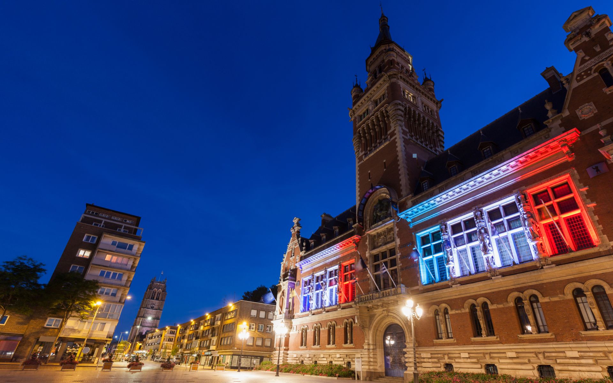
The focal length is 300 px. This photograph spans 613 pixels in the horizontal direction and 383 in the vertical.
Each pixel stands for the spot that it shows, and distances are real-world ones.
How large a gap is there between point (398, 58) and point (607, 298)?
40.7 metres

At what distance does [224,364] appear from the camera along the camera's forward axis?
198ft

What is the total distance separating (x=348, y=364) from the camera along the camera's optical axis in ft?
101

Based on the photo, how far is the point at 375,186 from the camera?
34.2m

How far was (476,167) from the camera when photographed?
24609 mm

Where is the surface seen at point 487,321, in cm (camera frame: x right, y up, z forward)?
(1242, -890, 2069)

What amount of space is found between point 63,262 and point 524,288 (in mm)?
59127

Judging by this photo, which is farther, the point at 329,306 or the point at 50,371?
the point at 329,306

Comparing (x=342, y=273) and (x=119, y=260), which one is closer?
(x=342, y=273)

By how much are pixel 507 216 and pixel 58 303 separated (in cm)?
5132

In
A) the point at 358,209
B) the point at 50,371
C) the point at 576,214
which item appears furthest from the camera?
the point at 358,209

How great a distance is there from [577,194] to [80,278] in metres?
53.3

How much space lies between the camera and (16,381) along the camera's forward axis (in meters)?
14.0

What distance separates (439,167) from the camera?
31.2 m

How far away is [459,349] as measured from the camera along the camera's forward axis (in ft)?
69.8

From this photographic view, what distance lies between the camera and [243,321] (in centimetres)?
5981

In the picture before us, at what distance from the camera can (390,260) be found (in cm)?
3031

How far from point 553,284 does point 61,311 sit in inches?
2147

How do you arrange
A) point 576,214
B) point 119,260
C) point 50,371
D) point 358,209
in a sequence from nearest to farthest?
1. point 576,214
2. point 50,371
3. point 358,209
4. point 119,260

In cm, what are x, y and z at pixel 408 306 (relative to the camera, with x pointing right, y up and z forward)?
(660, -742, 1952)

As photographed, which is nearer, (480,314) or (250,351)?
(480,314)

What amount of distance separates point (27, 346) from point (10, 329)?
3122mm

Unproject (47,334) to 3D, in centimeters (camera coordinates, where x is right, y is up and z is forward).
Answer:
(-3587, -1971, 4172)
